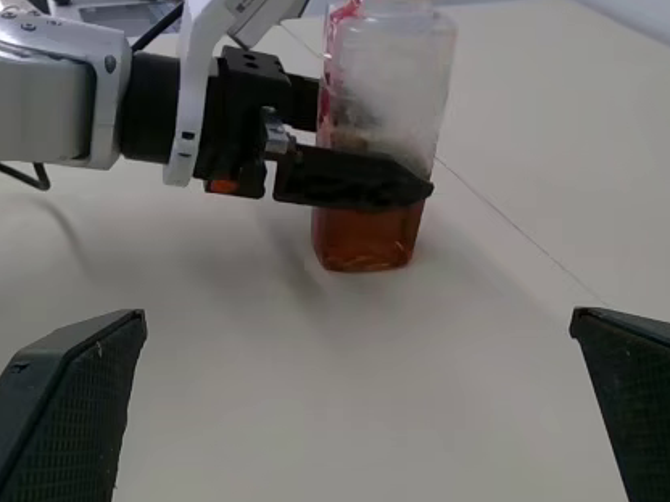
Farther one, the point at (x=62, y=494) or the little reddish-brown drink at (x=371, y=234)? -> little reddish-brown drink at (x=371, y=234)
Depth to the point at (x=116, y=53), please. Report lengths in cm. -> 27.3
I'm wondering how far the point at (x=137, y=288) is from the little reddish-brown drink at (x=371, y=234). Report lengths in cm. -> 12.9
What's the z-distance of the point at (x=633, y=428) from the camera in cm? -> 9.0
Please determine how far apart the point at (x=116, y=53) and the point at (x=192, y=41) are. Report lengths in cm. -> 3.7
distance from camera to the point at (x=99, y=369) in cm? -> 8.0
